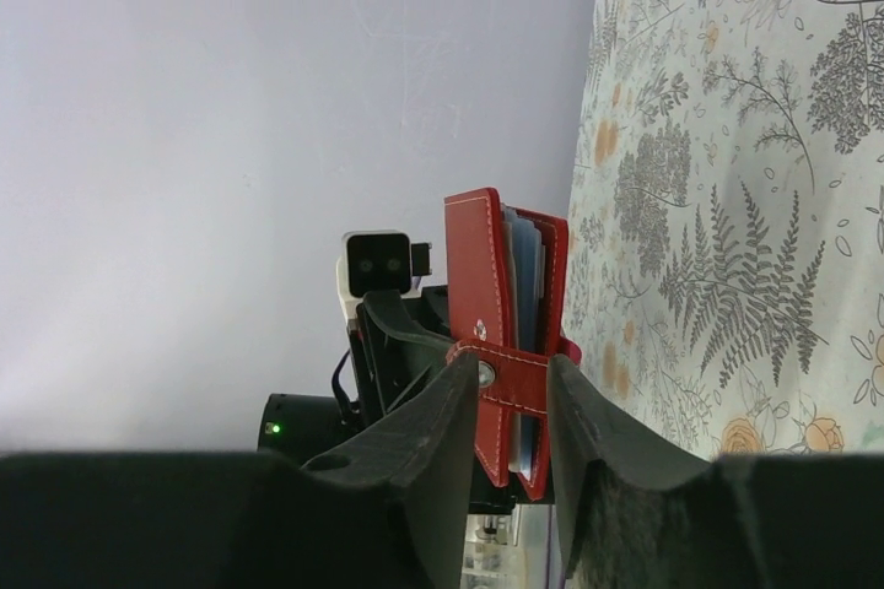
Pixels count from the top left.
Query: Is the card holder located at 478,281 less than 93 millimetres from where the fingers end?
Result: yes
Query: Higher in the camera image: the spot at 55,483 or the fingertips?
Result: the fingertips
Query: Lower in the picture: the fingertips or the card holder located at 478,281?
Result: the fingertips
